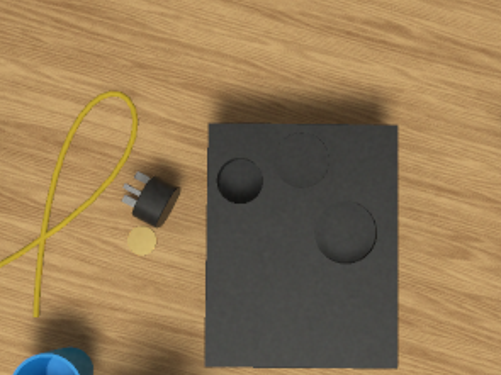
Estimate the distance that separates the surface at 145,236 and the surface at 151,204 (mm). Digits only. 51
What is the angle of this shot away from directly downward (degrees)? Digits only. 3
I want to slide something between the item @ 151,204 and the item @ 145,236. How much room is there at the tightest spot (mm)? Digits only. 9
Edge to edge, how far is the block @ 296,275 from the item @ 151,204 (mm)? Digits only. 27
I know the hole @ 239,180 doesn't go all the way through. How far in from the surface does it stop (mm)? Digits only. 22
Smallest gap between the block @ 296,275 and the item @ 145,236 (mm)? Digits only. 49
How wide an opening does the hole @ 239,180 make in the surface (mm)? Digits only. 35
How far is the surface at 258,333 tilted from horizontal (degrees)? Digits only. 0
